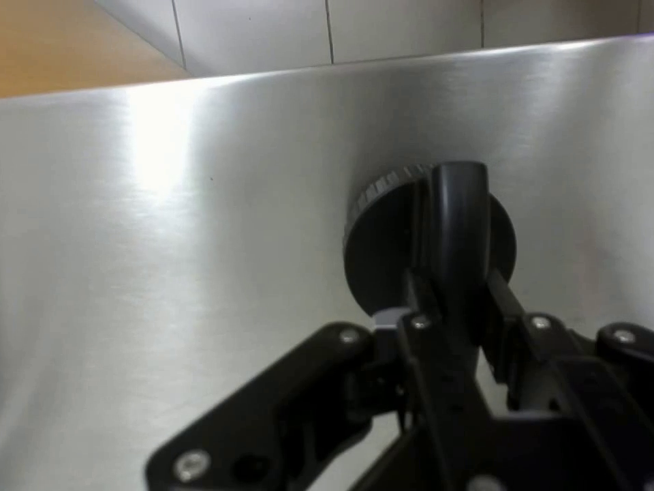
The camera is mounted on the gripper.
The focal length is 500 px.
Distance between the point at x=315, y=279 and the black lid at x=390, y=249 please
Report lengths in m.
0.055

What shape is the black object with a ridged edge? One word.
Round

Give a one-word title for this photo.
Grasp

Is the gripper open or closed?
The gripper is closed around a black handle.

